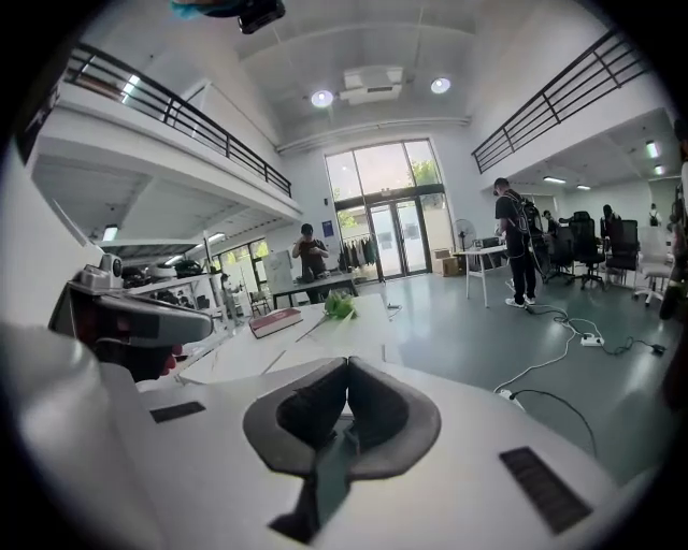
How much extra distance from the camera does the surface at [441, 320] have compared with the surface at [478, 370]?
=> Roughly 0.96 m.
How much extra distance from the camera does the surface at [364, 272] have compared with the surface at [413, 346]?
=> Roughly 3.43 m.
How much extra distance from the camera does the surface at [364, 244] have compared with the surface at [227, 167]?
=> Roughly 2.71 m.
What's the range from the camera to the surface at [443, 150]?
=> Looks like 3.92 m.
